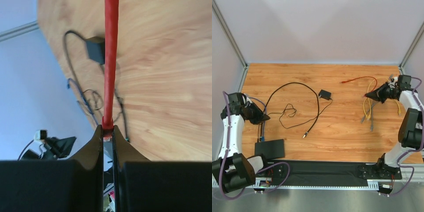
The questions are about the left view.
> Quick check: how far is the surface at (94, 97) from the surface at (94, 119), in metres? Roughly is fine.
around 0.22 m
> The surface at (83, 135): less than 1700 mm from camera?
yes
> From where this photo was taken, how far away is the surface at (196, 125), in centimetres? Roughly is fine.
around 25 cm
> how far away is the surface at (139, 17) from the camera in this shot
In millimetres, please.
around 246 mm
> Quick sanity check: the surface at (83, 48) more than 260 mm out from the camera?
yes
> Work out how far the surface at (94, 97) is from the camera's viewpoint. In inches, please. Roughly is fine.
around 25 in
